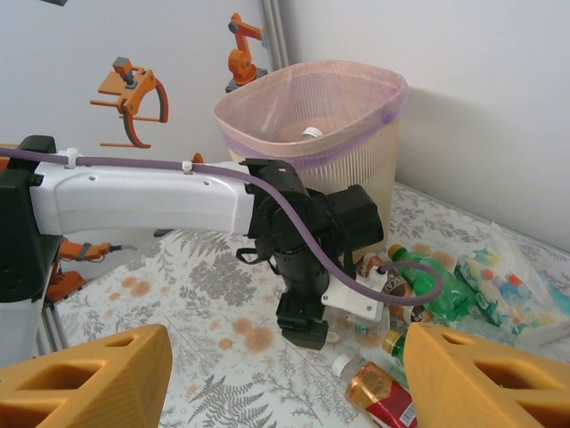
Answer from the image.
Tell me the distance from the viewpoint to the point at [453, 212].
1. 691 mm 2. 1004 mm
1
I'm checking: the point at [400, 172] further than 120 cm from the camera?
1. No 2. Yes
1
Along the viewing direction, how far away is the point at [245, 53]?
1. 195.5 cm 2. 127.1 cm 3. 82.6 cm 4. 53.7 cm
3
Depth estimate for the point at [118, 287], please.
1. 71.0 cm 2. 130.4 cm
1
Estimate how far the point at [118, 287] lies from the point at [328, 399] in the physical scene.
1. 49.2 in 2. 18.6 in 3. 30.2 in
2
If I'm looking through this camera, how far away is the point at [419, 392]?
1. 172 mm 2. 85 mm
2
